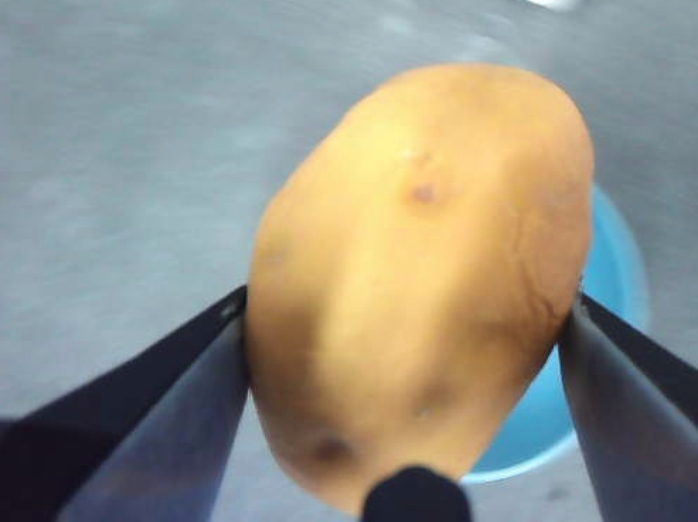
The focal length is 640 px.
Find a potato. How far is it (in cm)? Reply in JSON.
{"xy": [421, 246], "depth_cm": 9.6}
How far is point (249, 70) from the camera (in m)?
0.305
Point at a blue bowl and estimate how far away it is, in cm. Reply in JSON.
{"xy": [516, 451], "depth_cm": 22.0}
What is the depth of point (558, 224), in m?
0.107
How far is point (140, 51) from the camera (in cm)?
30.7
